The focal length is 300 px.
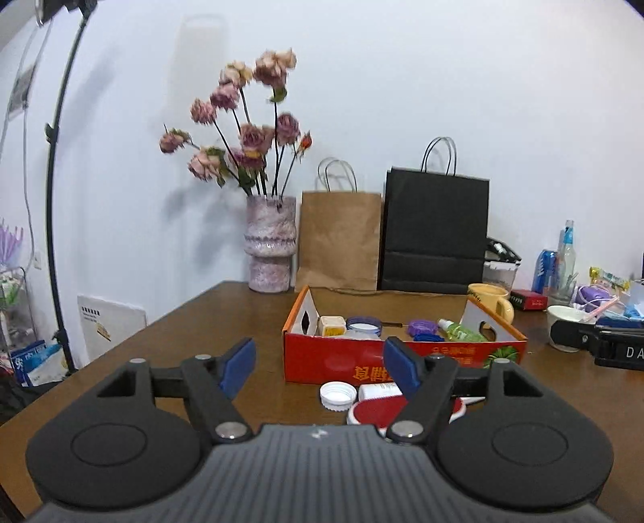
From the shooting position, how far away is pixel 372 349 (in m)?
0.339

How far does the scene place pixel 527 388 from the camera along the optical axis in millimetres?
72

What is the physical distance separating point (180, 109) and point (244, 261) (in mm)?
535

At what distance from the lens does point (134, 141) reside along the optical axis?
2.684 feet

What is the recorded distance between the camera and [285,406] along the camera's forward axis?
1.023 feet

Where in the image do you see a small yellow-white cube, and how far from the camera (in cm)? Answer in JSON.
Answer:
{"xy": [332, 325], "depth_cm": 47.3}

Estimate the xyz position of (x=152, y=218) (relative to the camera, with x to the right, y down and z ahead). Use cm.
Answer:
(-54.6, -16.3, 86.1)

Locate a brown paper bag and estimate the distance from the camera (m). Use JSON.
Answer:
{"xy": [338, 237], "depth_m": 0.734}

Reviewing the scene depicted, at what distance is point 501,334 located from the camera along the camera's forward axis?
1.306 ft

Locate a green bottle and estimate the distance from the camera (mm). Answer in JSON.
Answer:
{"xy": [460, 331], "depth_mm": 470}

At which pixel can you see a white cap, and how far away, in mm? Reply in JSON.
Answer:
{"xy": [337, 395], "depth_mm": 310}

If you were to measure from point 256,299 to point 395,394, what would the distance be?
0.457 metres

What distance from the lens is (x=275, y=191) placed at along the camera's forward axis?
68.0cm

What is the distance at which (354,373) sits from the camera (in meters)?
0.348

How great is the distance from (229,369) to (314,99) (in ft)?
2.637

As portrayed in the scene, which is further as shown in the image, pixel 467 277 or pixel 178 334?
pixel 467 277

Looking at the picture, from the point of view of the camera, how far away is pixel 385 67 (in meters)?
0.688

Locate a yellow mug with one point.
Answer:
(490, 299)

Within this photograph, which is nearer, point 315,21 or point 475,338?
point 475,338

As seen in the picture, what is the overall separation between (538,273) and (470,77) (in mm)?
608

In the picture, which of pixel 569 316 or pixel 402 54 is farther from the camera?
pixel 402 54

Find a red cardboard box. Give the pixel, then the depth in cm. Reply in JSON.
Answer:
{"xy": [342, 358], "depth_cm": 34.4}

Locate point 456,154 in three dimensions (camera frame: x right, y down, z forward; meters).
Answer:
(0.368, -0.308, 0.715)
